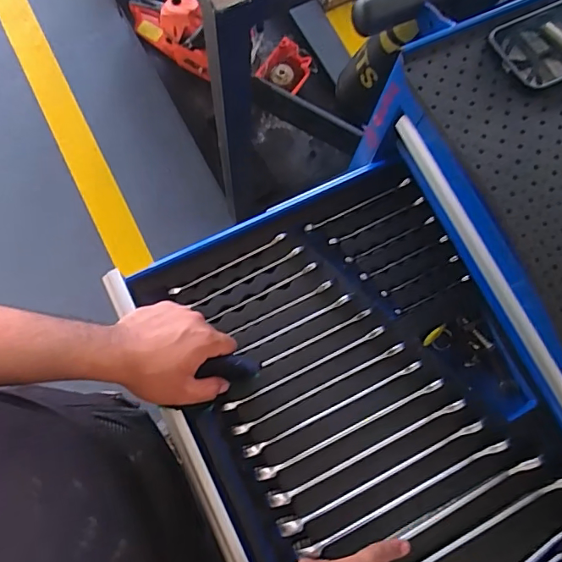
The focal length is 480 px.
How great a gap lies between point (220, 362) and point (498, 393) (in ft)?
1.085

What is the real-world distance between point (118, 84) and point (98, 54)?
161 millimetres

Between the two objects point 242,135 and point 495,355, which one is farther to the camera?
point 242,135

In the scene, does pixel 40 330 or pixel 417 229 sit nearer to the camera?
pixel 40 330

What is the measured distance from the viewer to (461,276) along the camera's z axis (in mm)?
571

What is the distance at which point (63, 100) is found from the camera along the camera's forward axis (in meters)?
1.525

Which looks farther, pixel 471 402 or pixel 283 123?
pixel 283 123

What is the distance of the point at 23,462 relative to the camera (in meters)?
0.284

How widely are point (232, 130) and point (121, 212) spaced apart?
558mm

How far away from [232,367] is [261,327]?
0.072m

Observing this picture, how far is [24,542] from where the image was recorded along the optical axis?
0.836ft

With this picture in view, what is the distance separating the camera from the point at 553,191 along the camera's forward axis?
40.7cm

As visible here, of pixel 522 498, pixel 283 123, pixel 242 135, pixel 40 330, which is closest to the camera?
pixel 40 330

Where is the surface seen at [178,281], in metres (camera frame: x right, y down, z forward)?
(-0.118, 0.000, 0.551)

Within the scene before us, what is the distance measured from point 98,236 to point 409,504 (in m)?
1.309

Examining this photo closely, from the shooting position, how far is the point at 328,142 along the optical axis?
1.447 meters

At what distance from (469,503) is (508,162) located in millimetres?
350

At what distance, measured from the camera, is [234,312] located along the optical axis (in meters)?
0.549

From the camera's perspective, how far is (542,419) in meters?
0.526

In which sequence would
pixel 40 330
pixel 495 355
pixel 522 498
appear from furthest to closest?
pixel 495 355 > pixel 522 498 > pixel 40 330

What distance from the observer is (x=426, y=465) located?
521 mm

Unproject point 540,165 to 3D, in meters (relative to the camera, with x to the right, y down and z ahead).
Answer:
(0.222, -0.099, 0.413)

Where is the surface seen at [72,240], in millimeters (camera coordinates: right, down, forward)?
(-672, -130, 1554)
